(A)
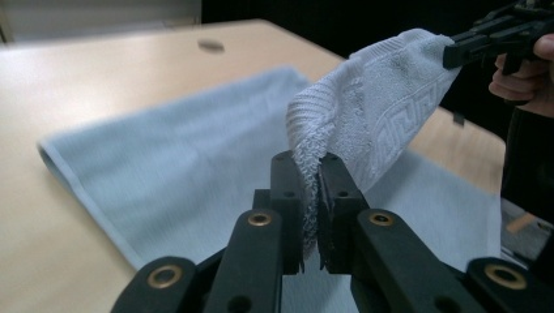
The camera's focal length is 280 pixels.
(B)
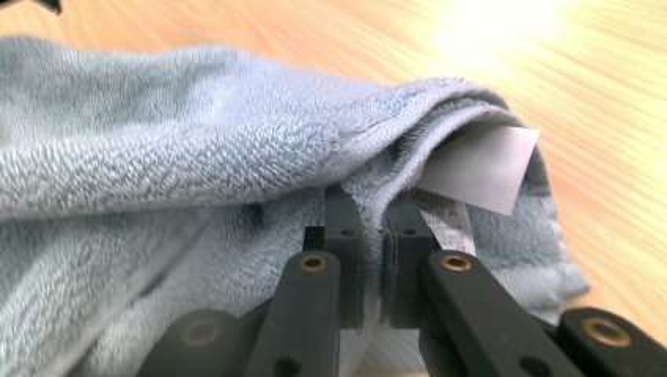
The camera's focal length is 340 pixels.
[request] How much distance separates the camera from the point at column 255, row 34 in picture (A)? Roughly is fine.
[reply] It's about 64 centimeters away.
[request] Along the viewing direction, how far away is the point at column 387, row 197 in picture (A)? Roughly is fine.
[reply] Maybe 34 centimeters.
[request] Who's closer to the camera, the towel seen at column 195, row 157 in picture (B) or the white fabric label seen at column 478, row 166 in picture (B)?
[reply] That would be the towel.
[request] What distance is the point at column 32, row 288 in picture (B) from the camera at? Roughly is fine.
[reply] 9 centimeters or so.
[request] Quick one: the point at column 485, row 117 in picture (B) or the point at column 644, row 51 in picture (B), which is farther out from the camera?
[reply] The more distant is the point at column 644, row 51 in picture (B).
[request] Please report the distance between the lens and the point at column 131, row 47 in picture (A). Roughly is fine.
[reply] 46 centimeters or so.
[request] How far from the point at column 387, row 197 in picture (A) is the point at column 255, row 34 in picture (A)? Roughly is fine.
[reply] Just about 48 centimeters.
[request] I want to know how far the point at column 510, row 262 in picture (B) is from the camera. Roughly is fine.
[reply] The depth is 12 centimeters.
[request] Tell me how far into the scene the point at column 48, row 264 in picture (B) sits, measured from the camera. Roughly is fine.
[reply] Its depth is about 9 centimeters.
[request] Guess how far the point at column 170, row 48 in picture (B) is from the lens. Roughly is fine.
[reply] 26 centimeters.
